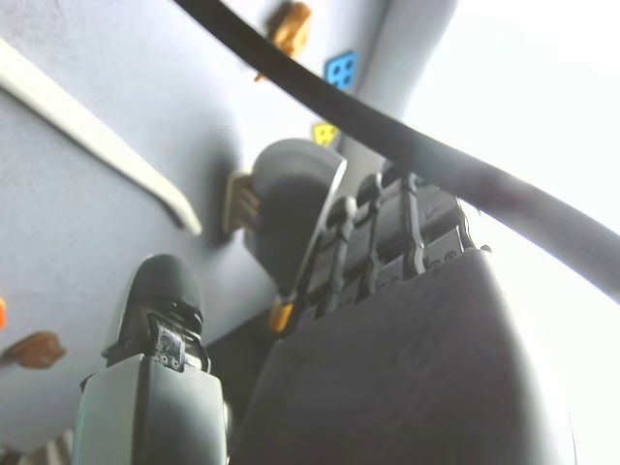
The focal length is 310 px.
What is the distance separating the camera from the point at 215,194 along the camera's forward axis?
1.298 feet

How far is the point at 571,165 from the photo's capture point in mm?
324

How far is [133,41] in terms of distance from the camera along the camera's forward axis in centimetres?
22.1

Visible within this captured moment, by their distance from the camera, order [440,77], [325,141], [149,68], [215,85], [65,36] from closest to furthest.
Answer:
1. [65,36]
2. [149,68]
3. [215,85]
4. [440,77]
5. [325,141]

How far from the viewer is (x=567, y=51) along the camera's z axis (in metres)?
0.280

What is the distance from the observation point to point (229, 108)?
12.48 inches

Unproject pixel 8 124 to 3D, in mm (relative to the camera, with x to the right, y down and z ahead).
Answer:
(-217, -79, 206)

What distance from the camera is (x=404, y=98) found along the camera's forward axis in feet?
1.322

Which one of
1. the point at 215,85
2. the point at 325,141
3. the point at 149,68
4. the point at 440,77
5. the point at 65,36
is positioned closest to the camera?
the point at 65,36

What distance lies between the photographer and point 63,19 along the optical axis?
187 mm

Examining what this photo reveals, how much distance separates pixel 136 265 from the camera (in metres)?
0.393

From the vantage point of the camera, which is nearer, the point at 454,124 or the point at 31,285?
the point at 31,285

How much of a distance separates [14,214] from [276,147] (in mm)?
234

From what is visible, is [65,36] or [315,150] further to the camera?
[315,150]

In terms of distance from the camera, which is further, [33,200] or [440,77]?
[440,77]

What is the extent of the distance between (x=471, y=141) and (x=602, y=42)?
0.142 metres

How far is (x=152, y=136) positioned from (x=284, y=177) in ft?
0.427

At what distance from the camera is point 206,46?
25.8 cm

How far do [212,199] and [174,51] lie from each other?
0.598ft

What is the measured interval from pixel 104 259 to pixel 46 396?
29.9 centimetres

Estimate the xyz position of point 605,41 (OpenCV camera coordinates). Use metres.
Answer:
(0.242, -0.174, 0.264)

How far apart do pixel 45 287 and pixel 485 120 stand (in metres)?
0.510

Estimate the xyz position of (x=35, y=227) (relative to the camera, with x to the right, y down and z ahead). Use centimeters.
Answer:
(-25.7, -1.2, 27.1)
